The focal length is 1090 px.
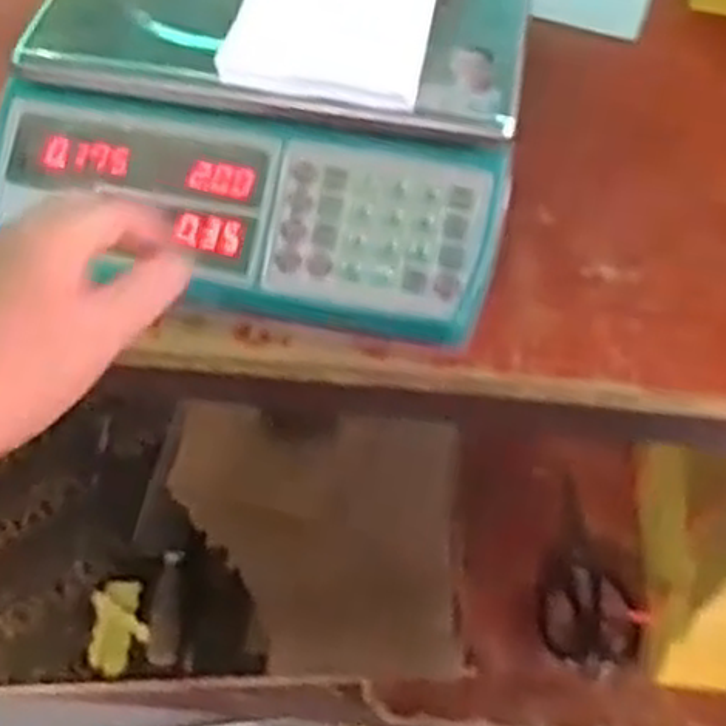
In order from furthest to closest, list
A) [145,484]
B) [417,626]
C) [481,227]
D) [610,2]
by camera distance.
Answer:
[145,484] → [417,626] → [610,2] → [481,227]

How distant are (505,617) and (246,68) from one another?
68.8cm

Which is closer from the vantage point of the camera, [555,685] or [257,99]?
[257,99]

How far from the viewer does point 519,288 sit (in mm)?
659

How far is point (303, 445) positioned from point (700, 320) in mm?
492

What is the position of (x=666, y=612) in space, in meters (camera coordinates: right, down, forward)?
(0.281, 0.226, 1.056)

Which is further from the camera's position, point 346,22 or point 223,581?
point 223,581

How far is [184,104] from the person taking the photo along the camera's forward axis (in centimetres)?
62.2

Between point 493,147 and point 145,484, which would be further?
point 145,484

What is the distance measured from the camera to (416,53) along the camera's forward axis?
24.64 inches

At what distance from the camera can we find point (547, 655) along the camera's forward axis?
108.6 centimetres

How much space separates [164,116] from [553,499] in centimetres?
66.6

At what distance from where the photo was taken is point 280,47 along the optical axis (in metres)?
0.61

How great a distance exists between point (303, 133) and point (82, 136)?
0.418 ft

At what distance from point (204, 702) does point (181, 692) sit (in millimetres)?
24

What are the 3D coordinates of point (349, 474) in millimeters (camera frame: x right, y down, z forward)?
(-12, 102, 1059)

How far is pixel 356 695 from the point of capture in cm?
105.3

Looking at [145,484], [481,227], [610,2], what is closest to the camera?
[481,227]

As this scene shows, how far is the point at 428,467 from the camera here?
1.06 m

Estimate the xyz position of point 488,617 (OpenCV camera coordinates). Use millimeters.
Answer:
(123, 243, 1115)

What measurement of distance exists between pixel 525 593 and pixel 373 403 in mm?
248

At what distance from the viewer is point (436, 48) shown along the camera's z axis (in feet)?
2.06

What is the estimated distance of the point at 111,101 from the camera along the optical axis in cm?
62.1
